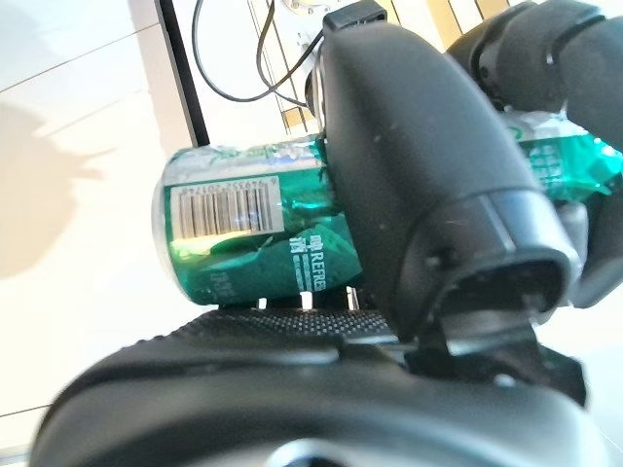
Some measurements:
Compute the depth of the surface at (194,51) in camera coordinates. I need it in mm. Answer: 344
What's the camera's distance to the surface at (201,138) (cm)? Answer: 34.3
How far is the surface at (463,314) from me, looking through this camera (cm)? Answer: 5.5
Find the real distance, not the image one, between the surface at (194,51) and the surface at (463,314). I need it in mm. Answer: 397
